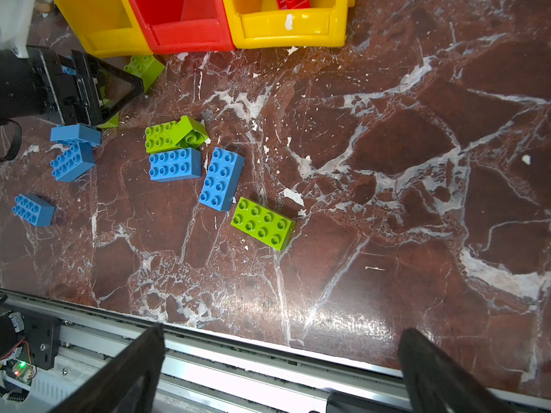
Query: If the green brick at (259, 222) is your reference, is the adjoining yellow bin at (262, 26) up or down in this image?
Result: Up
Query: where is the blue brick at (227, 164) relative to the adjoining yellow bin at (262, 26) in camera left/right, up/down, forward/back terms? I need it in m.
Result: 0.042 m to the left, then 0.127 m down, then 0.029 m forward
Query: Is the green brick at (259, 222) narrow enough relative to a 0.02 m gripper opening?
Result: No
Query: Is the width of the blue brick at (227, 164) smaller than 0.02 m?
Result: No
